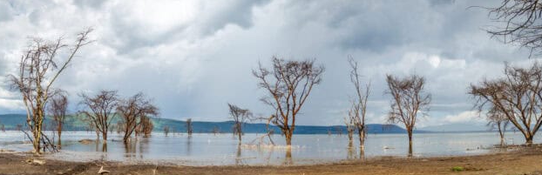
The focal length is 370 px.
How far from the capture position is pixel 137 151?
1310 inches

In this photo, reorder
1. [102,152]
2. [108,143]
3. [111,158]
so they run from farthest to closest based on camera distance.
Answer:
[108,143] > [102,152] > [111,158]

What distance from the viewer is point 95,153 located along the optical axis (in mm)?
28341

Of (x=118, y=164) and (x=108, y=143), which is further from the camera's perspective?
(x=108, y=143)

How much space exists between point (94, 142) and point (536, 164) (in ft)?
177

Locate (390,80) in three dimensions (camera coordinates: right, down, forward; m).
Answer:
(13.93, -0.80, 43.73)

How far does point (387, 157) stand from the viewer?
26.2 metres

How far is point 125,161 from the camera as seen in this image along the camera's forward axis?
2109 centimetres

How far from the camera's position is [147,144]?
48.5 metres

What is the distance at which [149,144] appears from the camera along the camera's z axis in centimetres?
4858

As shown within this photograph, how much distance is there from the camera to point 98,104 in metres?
54.7

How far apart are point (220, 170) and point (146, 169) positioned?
343 centimetres

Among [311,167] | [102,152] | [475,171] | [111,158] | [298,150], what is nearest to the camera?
[475,171]

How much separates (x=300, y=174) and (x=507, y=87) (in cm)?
3574

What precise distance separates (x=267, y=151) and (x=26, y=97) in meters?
19.8

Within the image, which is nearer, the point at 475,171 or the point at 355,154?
the point at 475,171

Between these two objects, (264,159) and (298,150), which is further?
(298,150)

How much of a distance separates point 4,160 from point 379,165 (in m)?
19.3

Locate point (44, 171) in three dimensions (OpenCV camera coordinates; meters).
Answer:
(-9.09, 3.39, 14.41)

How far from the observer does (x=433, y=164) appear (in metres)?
18.6

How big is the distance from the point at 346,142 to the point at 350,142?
21560 mm

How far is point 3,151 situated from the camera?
26.7 metres

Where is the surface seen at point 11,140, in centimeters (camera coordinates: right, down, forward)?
(-4179, 856, 5771)
